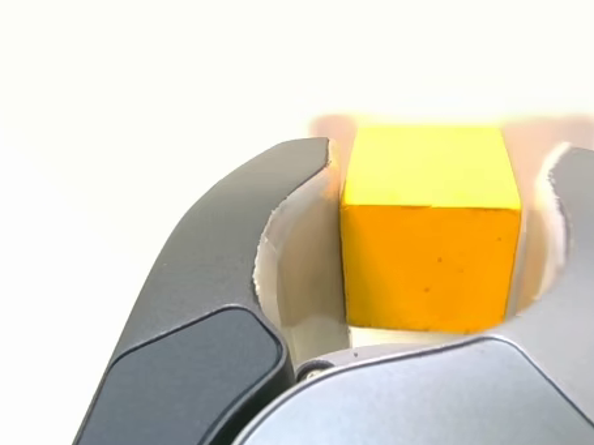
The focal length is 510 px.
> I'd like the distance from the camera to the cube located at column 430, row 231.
Roughly 10.4 cm.
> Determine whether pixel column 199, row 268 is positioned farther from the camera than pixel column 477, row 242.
No.
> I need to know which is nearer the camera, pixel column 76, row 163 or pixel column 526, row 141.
Pixel column 526, row 141.
